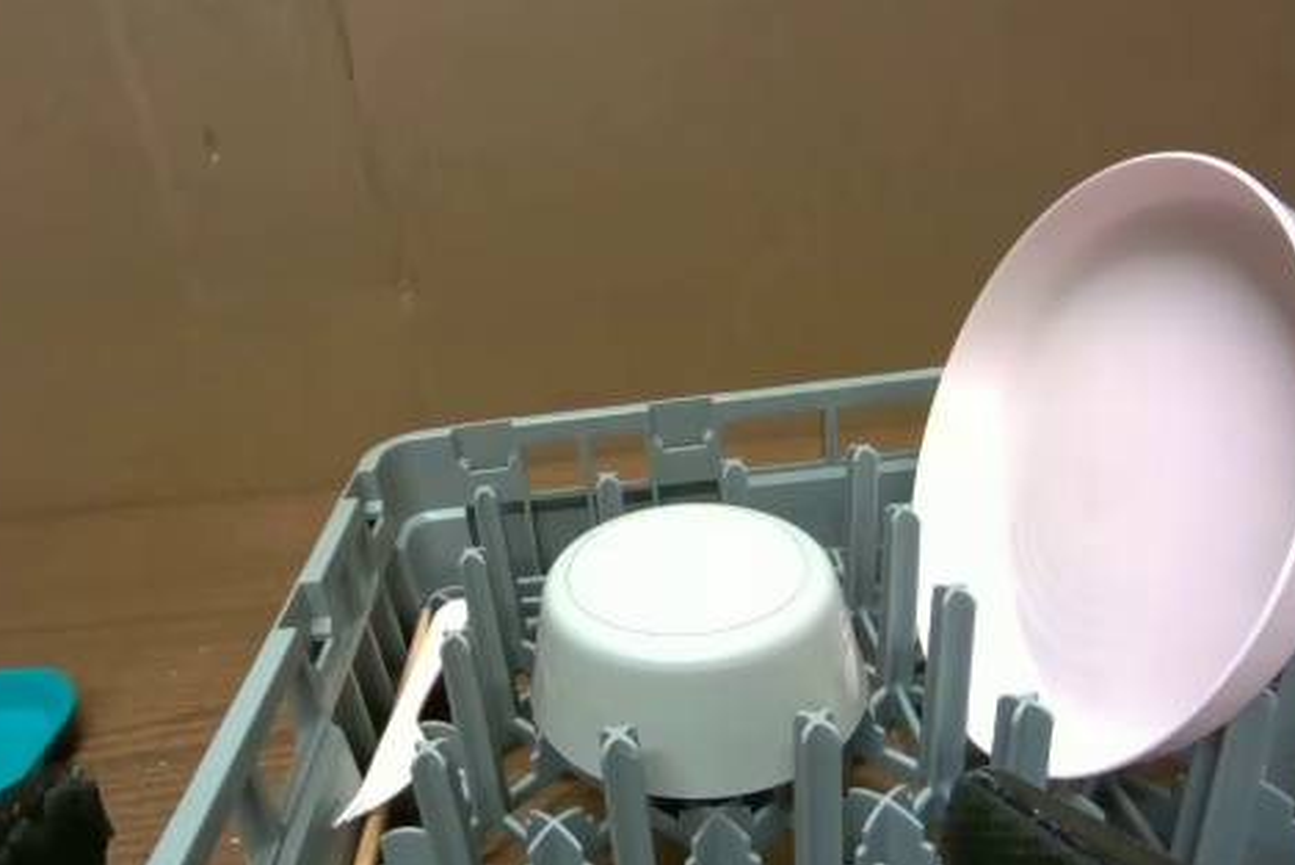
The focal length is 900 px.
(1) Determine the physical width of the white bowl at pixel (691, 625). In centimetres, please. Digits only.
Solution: 10.2
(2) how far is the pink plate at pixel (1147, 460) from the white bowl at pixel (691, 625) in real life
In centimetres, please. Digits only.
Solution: 14.2
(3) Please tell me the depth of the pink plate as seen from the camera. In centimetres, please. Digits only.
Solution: 26.2
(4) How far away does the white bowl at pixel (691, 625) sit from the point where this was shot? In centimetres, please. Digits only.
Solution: 27.3
